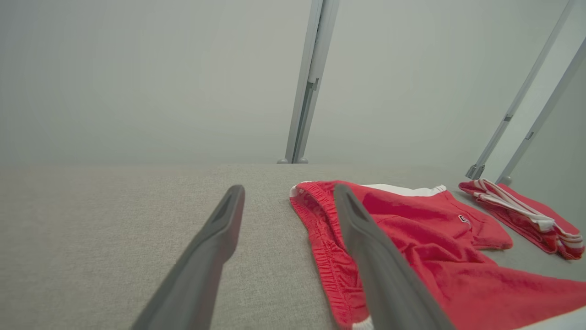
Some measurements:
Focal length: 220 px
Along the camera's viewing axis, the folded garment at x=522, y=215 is 13.9 inches out.
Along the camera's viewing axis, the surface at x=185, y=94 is 22.1 inches out.
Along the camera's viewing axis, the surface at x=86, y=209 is 9.5 inches out.
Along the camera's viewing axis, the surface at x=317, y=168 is 17.5 inches out.
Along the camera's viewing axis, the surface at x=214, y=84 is 22.6 inches out.
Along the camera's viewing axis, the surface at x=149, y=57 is 19.6 inches out.
